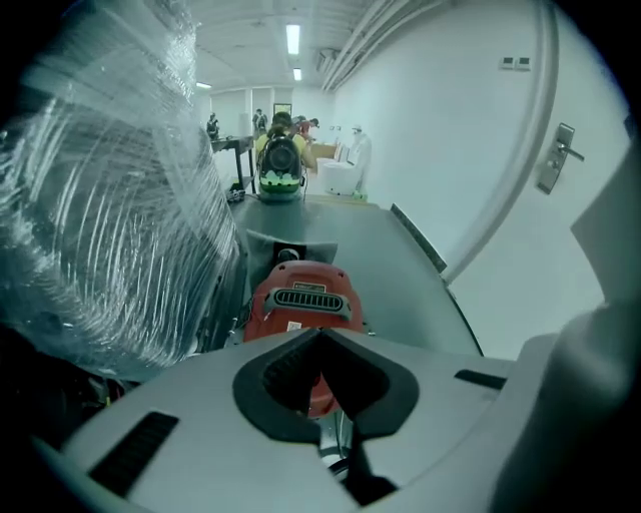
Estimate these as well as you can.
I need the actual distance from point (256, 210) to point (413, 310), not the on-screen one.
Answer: 1416 millimetres
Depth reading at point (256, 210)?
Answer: 1288 millimetres
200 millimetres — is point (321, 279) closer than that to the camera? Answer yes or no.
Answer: No
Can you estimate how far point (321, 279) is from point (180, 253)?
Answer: 320 millimetres
